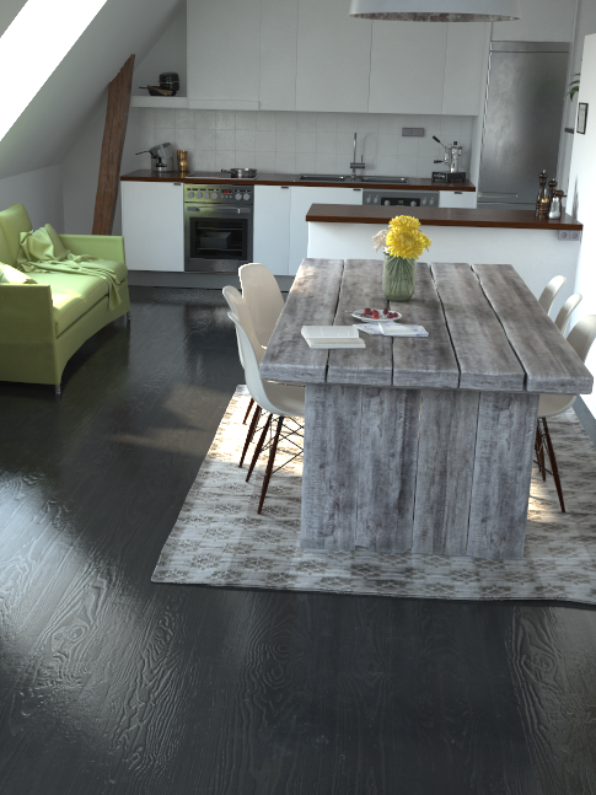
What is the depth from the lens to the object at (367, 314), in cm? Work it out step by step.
Edges: (349, 315), (387, 313)
Real span parallel to the image plane ≈ 15.4 cm
Span in pixels = sqrt((387 - 349)^2 + (315 - 313)^2) = 38 px
Focal length ≈ 1090 px
Depth = focal length * real span / span in pixels = 1090 * 15.4 / 38 = 441.7 cm
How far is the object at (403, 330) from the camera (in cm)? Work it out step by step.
Edges: (380, 329), (426, 330)
Real span parallel to the image plane ≈ 18.0 cm
Span in pixels = sqrt((426 - 380)^2 + (330 - 329)^2) = 46 px
Depth = focal length * real span / span in pixels = 1090 * 18.0 / 46 = 426.5 cm
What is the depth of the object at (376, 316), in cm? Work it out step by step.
Edges: (351, 315), (401, 315)
Real span parallel to the image plane ≈ 20.4 cm
Span in pixels = 401 - 351 = 50 px
Depth = focal length * real span / span in pixels = 1090 * 20.4 / 50 = 444.7 cm
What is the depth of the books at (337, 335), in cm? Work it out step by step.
Edges: (303, 337), (360, 337)
Real span parallel to the image plane ≈ 21.3 cm
Span in pixels = 360 - 303 = 57 px
Depth = focal length * real span / span in pixels = 1090 * 21.3 / 57 = 407.3 cm
